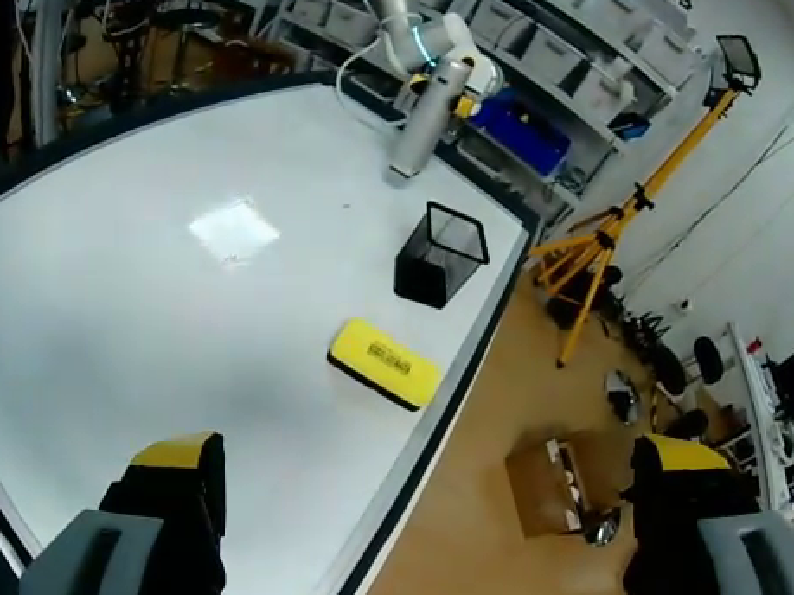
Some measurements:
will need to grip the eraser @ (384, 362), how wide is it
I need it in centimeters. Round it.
around 5 cm

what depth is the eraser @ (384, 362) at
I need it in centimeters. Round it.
around 35 cm

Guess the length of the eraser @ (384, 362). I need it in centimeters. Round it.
around 11 cm

